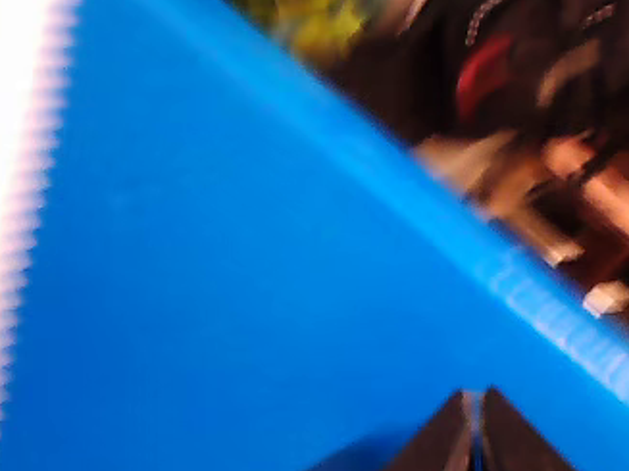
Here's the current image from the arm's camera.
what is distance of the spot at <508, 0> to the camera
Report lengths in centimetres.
roughly 33 centimetres
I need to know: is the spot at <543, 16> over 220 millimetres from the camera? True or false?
true
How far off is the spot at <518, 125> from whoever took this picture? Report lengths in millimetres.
roughly 331 millimetres
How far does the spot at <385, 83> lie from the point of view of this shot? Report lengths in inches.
roughly 13 inches
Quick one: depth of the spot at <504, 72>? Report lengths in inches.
roughly 13 inches
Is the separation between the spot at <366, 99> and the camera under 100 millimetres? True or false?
false
